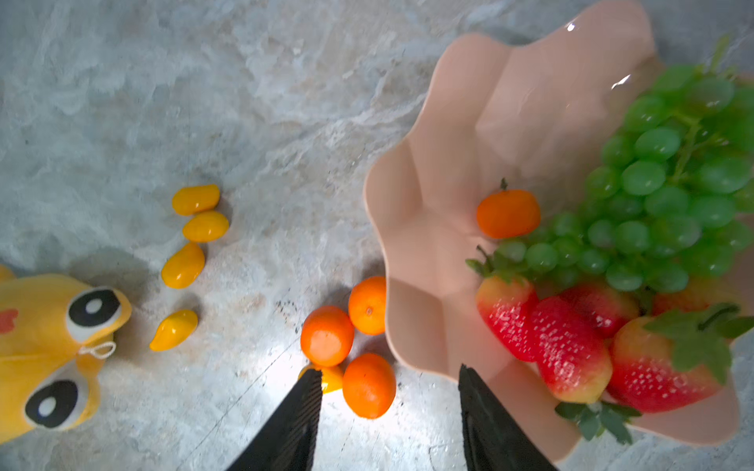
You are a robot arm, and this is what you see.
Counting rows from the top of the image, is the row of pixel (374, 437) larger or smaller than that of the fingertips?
The row number is larger for pixel (374, 437).

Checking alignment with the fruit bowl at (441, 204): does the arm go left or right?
Should be right.

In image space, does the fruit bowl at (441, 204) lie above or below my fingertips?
In the camera image, the fruit bowl at (441, 204) is above the fingertips.

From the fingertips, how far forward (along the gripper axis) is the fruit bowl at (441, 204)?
5 inches along the approach axis.

